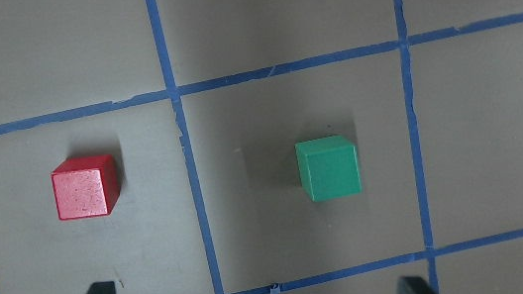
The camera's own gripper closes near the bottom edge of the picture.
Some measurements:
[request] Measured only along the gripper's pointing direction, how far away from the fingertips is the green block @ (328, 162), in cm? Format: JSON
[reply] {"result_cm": 28.6}
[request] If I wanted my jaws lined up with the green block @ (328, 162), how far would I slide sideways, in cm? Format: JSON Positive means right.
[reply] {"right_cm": 9.3}
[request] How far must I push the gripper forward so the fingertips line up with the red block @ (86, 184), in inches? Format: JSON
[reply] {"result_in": 10.8}
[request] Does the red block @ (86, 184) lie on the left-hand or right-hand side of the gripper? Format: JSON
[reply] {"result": "left"}
